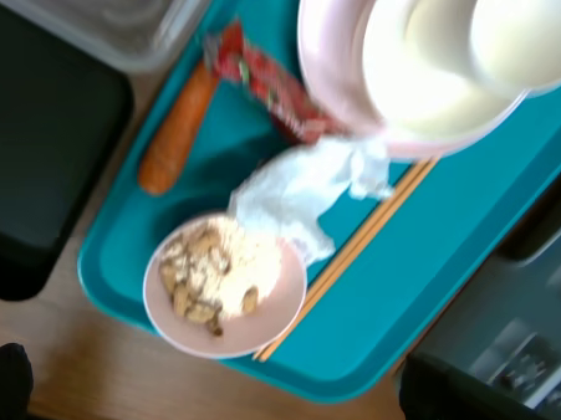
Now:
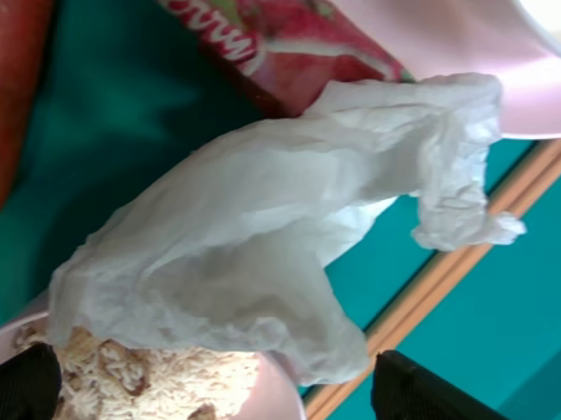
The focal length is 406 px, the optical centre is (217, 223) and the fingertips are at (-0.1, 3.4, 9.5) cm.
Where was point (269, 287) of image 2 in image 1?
[296, 212]
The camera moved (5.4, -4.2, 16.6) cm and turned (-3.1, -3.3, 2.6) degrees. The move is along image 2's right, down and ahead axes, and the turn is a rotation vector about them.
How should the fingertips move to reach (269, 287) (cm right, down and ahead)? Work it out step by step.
Match in image 1: (296, 212)
Lens distortion: small
Without the rotation = (296, 212) rotated by (3.1, 3.3, -2.6) degrees = (320, 186)
Disparity in y = 186 − 287 = -101 px
Pixels from centre = 186 − 223 = -37 px
Depth = (focal length × move down − pixels from centre × move ahead) ÷ disparity = (406 × (-4.2) − (-37) × 16.6) ÷ (-101) = (-1705.2 − (-614.2)) ÷ (-101) = -1091 ÷ (-101) = 10.8 cm
Right of the camera = (x − centre x) × depth ÷ focal length = (269 − 217) × 10.8 ÷ 406 = 1.4 cm
Down from the camera = (y − centre y) × depth ÷ focal length = (287 − 223) × 10.8 ÷ 406 = 1.7 cm
Offset = (right, down, depth) − fingertips = (1.4, 1.7, 10.8) − (-0.1, 3.4, 9.5) = (1.5, -1.7, 1.3) cm
Would the fingertips close on that exact spot? no
